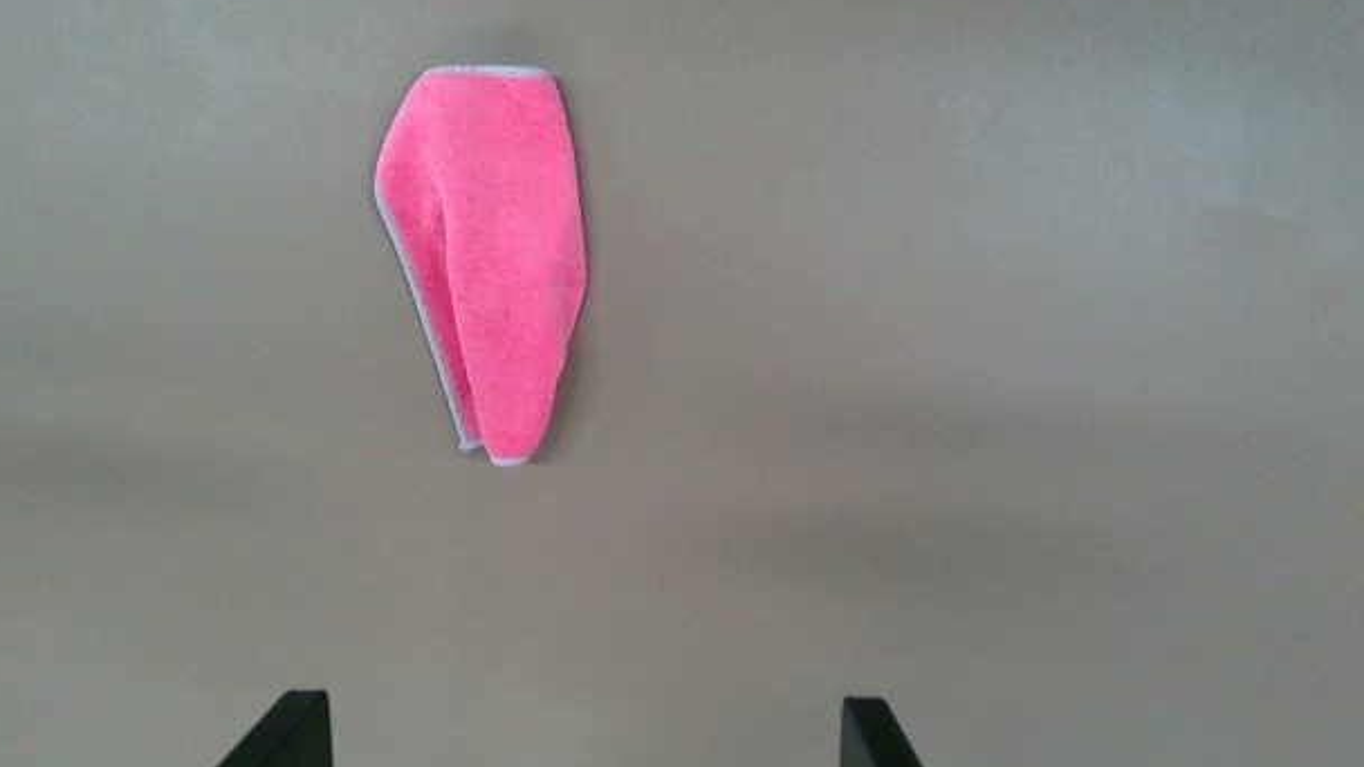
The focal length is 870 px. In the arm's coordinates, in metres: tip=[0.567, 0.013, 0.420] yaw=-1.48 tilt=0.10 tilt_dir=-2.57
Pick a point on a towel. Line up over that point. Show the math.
Towel: at (478, 205)
Going straight down, the gripper lands at: (599, 359)
Gap right in the image ≈ -0.071 m
Gap up in the image ≈ 0.101 m
Image right, in the arm's axes = (cos(yaw), sin(yaw)) = (cos(-1.48), sin(-1.48)) = (0.091, -0.996)
Image up, in the arm's axes = (-sin(yaw), cos(yaw)) = (0.996, 0.091)
Move = gap right × image right + gap up × image up = -0.071 × (0.091, -0.996) + 0.101 × (0.996, 0.091) = (0.094, 0.080) m
Target = tip + move = (0.567, 0.013) + (0.094, 0.080) = (0.661, 0.093) m
Distance to move = √(0.094² + 0.080²) = 0.123 m
Lined up before the move (within 0.02 m)? 0.123 ≥ 0.02, so no
